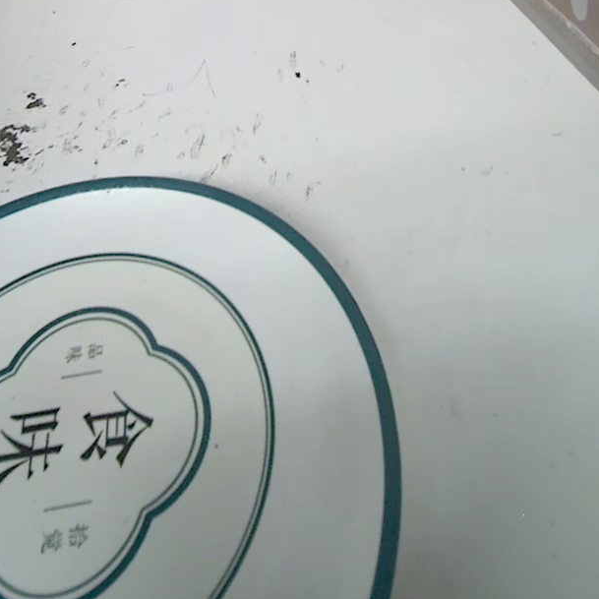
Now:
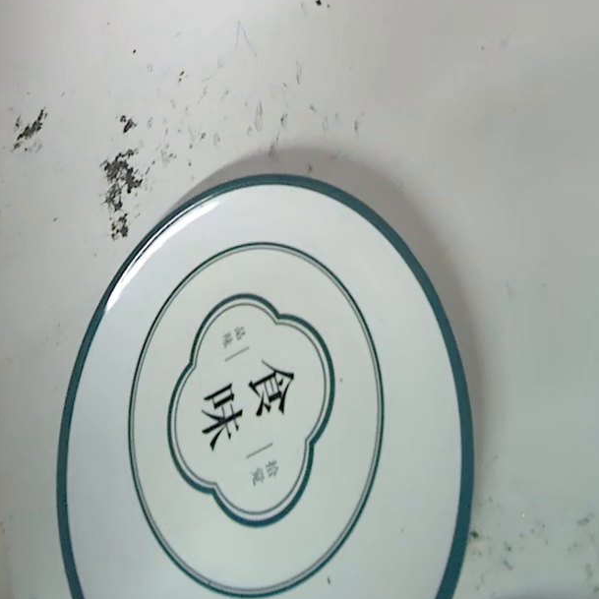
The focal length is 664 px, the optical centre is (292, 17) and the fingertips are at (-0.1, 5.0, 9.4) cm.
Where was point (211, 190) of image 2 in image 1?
[129, 181]
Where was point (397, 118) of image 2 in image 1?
[358, 202]
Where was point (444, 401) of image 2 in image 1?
[361, 508]
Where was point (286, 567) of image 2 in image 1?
out of view
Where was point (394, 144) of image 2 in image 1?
[349, 223]
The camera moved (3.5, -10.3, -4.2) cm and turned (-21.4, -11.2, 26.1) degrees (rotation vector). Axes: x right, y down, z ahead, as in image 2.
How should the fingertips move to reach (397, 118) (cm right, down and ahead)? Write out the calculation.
Same point in image 1: (358, 202)
Lens distortion: small
Corrected for the turn = (358, 202) rotated by (21.4, 11.2, -26.1) degrees = (508, -120)
Disparity in y = -120 − 118 = -238 px
Pixels from centre = -120 − 17 = -137 px
Depth = (focal length × move down − pixels from centre × move ahead) / disparity = (664 × (-10.3) − (-137) × (-4.2)) / (-238) = (-6839.2 − 575.4) / (-238) = -7414.6 / (-238) = 31.2 cm
Right of the camera ≈ 4.9 cm
Down from the camera ≈ 4.4 cm
Offset = (right, down, depth) − fingertips = (4.9, 4.4, 31.2) − (-0.1, 5.0, 9.4) = (5.0, -0.6, 21.8) cm
Between the fingers? no
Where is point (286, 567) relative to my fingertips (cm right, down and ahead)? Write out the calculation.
Same point in image 1: out of view, so can't triangulate
Estimated depth ≈ 24.1 cm
Right of the camera ≈ -0.2 cm
Down from the camera ≈ 18.7 cm
Offset = (right, down, depth) − fingertips = (-0.2, 18.7, 24.1) − (-0.1, 5.0, 9.4) = (-0.1, 13.7, 14.7) cm
Between the fingers? no
